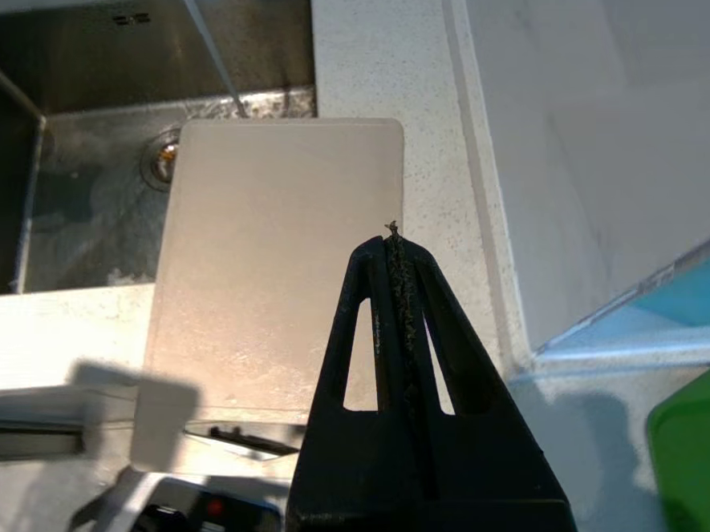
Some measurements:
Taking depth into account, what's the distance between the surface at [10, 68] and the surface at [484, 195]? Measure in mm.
773
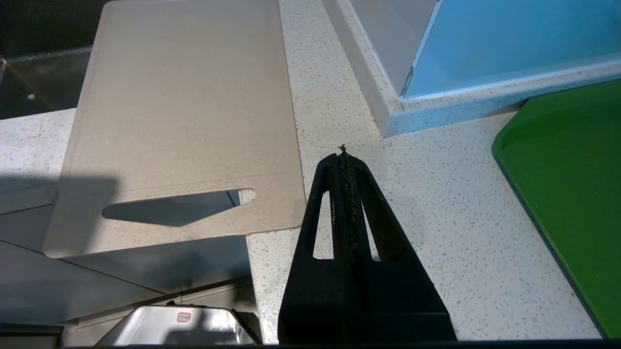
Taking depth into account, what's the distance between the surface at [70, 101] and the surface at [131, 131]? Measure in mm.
431
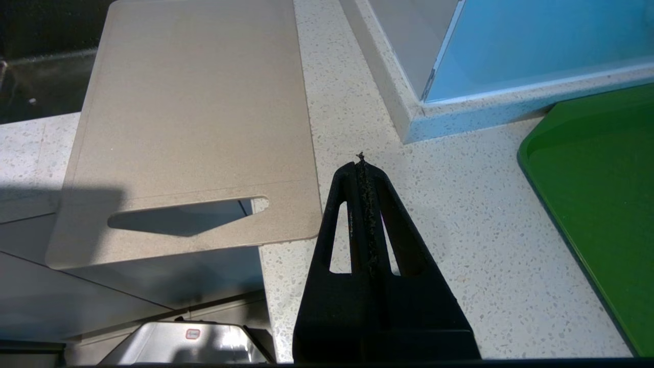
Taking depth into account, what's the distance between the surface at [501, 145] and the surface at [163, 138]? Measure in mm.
378
